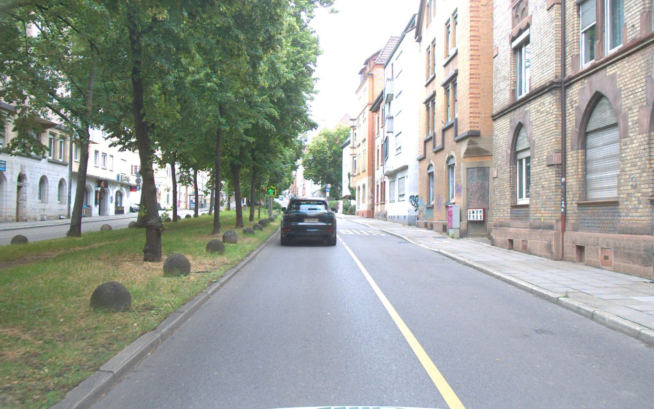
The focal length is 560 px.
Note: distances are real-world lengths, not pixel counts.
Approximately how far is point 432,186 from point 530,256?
15.8 m

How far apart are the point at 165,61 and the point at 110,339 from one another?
6.70 meters

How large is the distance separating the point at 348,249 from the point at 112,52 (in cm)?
929

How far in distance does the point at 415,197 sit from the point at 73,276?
29202 millimetres

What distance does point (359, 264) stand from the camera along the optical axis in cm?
1384

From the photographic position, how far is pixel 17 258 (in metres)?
13.1

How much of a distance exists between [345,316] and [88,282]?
167 inches

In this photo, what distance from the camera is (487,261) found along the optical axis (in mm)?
14446

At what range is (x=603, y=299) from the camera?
351 inches

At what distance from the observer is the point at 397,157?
39.6 meters

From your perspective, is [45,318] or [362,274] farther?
[362,274]

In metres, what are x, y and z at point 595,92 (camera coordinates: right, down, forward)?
(6.57, -2.61, 13.54)

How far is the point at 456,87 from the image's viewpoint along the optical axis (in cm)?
2608

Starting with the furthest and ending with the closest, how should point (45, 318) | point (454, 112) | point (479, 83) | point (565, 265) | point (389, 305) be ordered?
point (454, 112)
point (479, 83)
point (565, 265)
point (389, 305)
point (45, 318)

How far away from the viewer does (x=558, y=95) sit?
15.0 m

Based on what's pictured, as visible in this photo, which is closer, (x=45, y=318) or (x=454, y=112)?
(x=45, y=318)

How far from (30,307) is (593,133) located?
12.9 metres

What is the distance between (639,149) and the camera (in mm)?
11709

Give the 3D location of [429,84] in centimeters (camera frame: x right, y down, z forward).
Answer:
(573, -642, 3103)

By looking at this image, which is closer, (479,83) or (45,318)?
(45,318)

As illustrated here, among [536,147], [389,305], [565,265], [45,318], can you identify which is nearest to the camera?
[45,318]

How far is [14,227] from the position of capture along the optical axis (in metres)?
31.2

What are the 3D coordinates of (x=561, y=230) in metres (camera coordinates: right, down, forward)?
(6.33, 0.66, 14.98)
